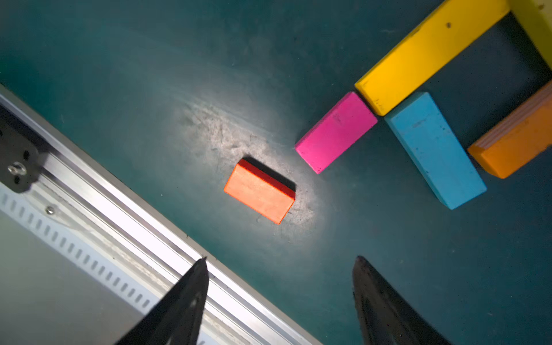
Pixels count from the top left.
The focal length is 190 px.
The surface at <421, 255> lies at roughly 7.5 inches from the camera.
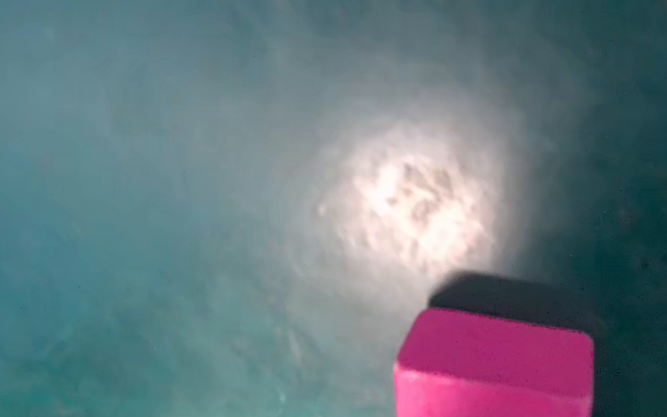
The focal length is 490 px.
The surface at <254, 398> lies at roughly 4.5 inches from the camera.
